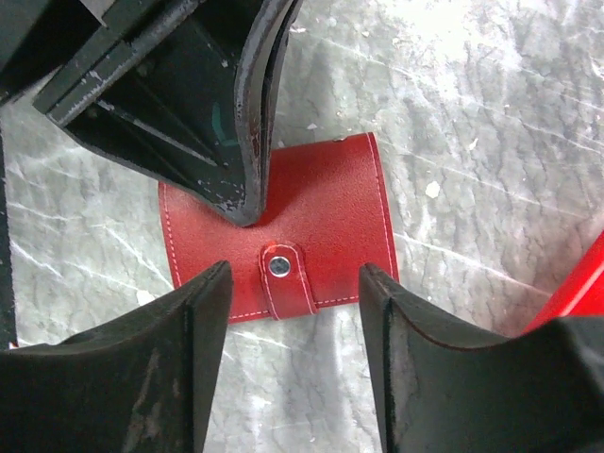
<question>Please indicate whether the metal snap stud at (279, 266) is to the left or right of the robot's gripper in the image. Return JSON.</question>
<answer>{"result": "left"}</answer>
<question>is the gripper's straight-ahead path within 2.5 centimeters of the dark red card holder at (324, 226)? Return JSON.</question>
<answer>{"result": true}</answer>
